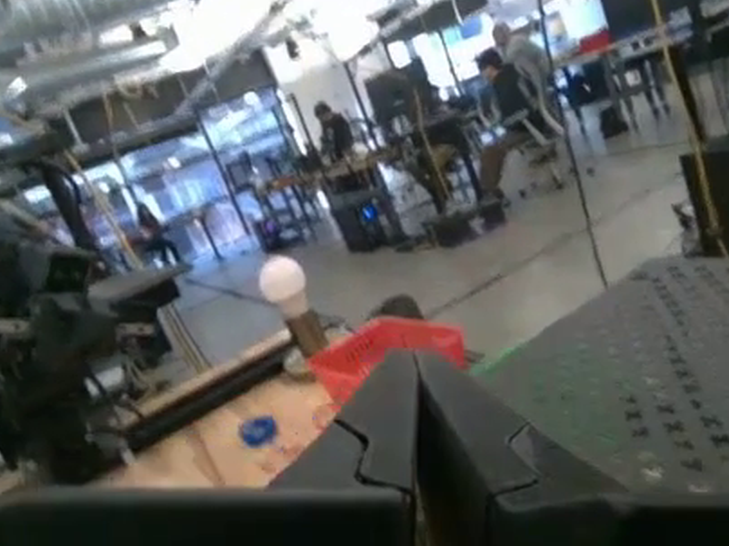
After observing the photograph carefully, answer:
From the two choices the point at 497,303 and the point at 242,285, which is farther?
the point at 242,285

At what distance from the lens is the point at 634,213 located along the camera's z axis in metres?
3.73

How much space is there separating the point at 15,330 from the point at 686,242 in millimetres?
3021

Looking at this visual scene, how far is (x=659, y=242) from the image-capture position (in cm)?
309.8

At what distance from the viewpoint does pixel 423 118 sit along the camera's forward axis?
4944 millimetres

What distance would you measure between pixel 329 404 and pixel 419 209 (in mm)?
4502

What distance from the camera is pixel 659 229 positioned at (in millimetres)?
3277

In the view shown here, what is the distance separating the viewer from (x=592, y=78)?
481.7cm

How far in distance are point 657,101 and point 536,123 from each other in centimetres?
126.6

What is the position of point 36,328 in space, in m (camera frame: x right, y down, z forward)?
(-0.290, 0.050, 0.514)

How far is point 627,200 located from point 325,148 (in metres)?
2.54

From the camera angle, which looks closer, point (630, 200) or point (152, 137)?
point (630, 200)

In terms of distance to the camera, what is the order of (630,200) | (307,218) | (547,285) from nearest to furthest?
(547,285) → (630,200) → (307,218)

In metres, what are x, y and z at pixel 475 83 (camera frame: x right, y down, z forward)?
(0.923, -1.579, 4.849)

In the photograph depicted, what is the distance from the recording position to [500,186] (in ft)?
16.96

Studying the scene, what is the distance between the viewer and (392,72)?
16.172ft

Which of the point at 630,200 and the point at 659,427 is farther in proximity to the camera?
the point at 630,200

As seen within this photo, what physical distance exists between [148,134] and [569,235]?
11.752 feet

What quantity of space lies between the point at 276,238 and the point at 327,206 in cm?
56.1

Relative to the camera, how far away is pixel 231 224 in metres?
5.35

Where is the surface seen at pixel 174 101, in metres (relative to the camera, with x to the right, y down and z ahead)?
(-1.673, -1.506, 5.107)

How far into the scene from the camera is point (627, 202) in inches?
158.12

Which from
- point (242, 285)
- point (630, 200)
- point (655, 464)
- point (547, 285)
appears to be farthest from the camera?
point (242, 285)
